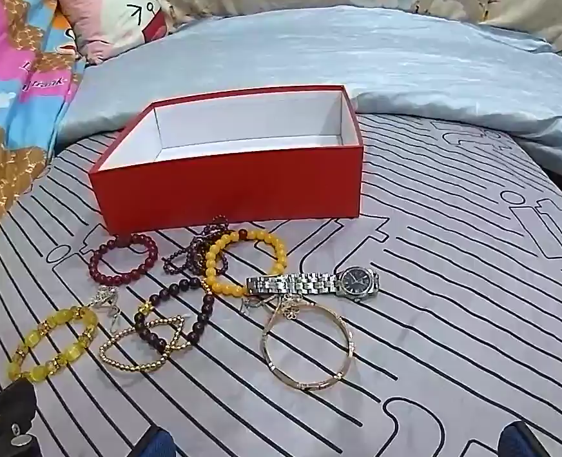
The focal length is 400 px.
The open red box near (233, 189) has a depth from the camera of 32.3 cm.
The light blue pillow near (401, 66) has a depth from the camera of 65.3 cm.
The silver watch near (317, 284) has a depth from the camera of 27.7 cm.
The point at (169, 113) has a depth from the camera of 46.7 cm.
The point at (110, 20) has a depth from the camera of 91.6 cm.
